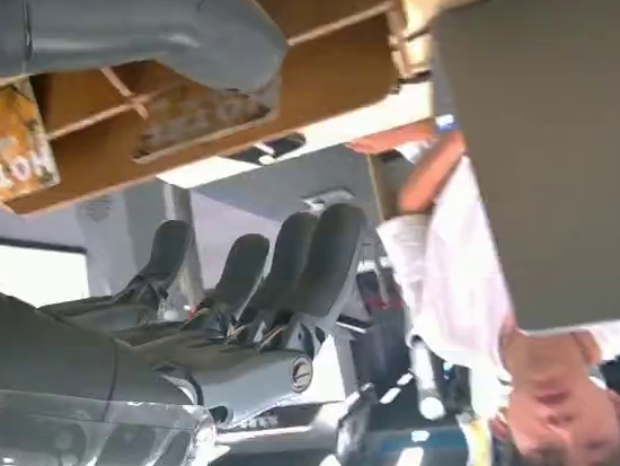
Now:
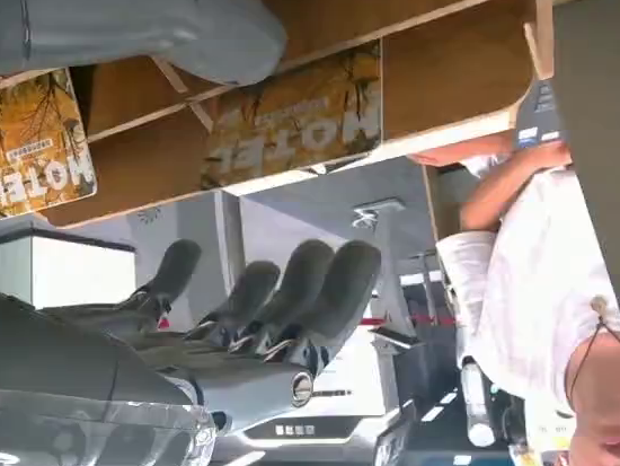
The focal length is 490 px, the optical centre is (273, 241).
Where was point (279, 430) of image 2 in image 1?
[242, 423]
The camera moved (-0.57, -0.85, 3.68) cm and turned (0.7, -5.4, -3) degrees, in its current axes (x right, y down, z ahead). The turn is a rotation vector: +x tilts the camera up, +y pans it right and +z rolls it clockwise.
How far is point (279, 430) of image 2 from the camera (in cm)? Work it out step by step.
In image 1: (242, 423)
Lens distortion: small
Corrected for the turn = (242, 423) rotated by (-0.7, 5.4, 3) degrees = (279, 429)
Disparity in y = 429 - 430 = -1 px, too small to triangulate
Depth by eye ≈ 690.6 cm
